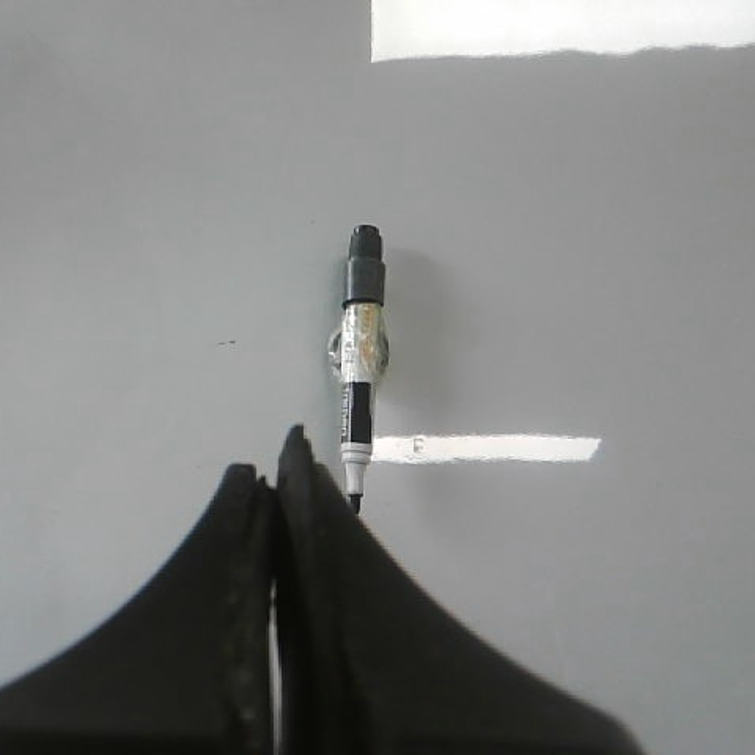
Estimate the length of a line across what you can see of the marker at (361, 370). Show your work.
Physical size ≈ 13.0 cm
Opposite edges: (361, 225), (361, 500)
Apparent size = 500 - 225 = 275 px
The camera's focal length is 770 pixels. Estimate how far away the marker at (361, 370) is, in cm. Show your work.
Distance = focal length · physical size / apparent size = 770 · 13.0 / 275 = 36.4 cm
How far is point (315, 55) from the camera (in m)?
0.412
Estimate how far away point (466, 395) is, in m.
0.376
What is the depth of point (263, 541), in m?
0.106
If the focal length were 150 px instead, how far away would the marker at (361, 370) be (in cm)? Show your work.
Distance = focal length · physical size / apparent size = 150 · 13.0 / 275 = 7.1 cm
